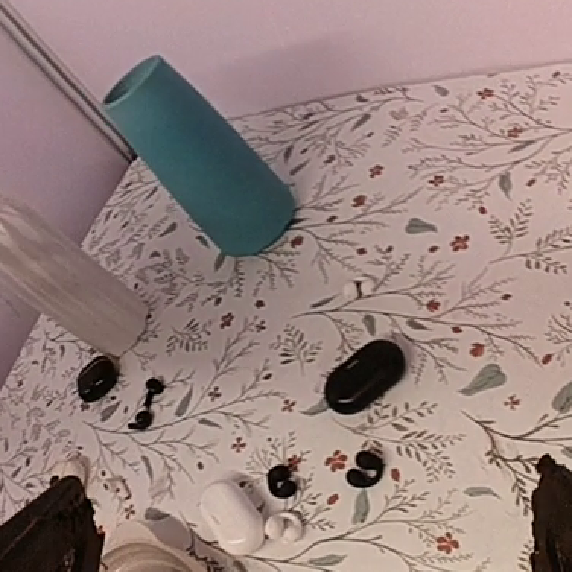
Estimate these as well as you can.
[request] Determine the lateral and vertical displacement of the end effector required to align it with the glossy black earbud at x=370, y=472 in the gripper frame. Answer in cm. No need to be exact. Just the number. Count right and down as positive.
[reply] (+4, +20)
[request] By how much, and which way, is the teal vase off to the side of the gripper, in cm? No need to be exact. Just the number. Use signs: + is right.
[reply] -9
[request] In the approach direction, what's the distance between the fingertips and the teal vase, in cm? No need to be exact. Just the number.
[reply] 39
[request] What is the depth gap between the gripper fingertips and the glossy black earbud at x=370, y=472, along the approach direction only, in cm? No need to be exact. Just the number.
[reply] 17
